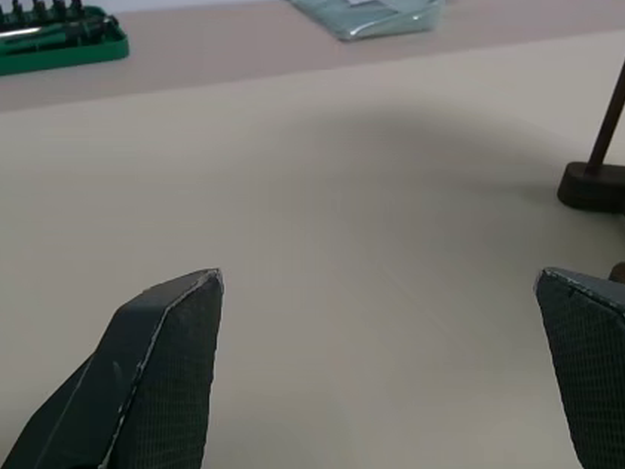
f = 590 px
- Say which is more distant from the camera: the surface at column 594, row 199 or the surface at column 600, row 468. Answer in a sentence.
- For the surface at column 594, row 199 versus the surface at column 600, row 468, the deeper object is the surface at column 594, row 199.
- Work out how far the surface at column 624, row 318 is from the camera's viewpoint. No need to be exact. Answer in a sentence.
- The surface at column 624, row 318 lies at roughly 7 centimetres from the camera.
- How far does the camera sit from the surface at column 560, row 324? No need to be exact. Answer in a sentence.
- The z-distance from the camera to the surface at column 560, row 324 is 10 centimetres.
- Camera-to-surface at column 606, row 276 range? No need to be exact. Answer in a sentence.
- From the viewpoint of this photo, the surface at column 606, row 276 is 27 centimetres away.
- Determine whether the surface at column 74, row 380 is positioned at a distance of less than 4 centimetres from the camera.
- no
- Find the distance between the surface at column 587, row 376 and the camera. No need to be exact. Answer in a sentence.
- The estimated depth of the surface at column 587, row 376 from the camera is 8 centimetres.
